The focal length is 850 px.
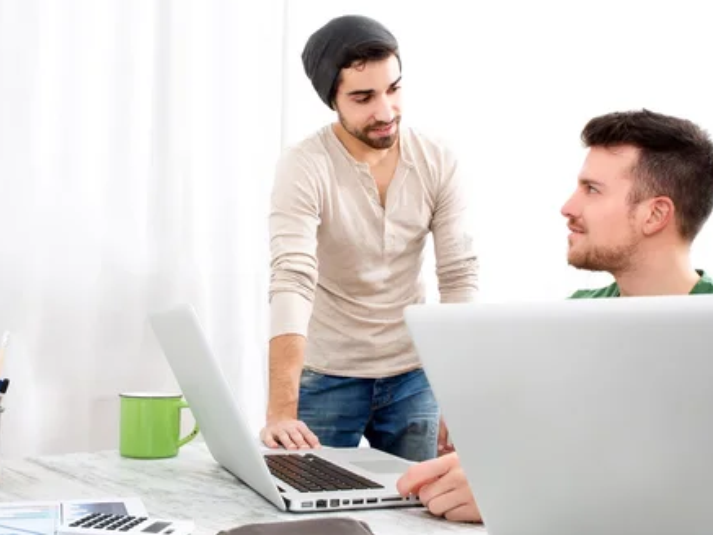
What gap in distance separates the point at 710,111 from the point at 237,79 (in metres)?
1.33

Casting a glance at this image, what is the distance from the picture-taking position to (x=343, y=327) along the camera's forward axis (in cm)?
190

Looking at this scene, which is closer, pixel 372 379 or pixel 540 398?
pixel 540 398

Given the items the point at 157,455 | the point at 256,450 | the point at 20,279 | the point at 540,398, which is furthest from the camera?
the point at 20,279

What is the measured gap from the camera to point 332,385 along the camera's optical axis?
6.18 ft

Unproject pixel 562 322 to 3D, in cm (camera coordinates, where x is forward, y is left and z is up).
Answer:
(62, -15, -4)

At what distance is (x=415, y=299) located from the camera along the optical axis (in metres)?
1.98

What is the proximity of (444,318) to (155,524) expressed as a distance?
39 cm

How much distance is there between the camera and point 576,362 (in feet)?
2.03

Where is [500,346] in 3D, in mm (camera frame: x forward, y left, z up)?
(665, -111, -62)

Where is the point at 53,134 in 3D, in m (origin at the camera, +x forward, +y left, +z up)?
(1.92, 0.70, 0.31)

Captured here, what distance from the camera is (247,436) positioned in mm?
1009

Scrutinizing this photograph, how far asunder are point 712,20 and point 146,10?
157 centimetres

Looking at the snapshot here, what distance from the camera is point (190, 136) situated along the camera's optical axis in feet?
6.89

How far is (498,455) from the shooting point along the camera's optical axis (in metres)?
0.74

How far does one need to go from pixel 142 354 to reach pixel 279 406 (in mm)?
561

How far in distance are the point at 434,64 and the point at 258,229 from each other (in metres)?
0.79

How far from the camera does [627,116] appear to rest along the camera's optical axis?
64.8 inches

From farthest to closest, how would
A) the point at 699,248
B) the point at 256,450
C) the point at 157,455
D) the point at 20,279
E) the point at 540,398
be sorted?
the point at 699,248, the point at 20,279, the point at 157,455, the point at 256,450, the point at 540,398

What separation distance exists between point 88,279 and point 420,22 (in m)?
1.27

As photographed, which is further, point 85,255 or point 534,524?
point 85,255

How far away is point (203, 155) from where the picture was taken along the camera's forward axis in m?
2.12

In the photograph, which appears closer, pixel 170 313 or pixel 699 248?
pixel 170 313
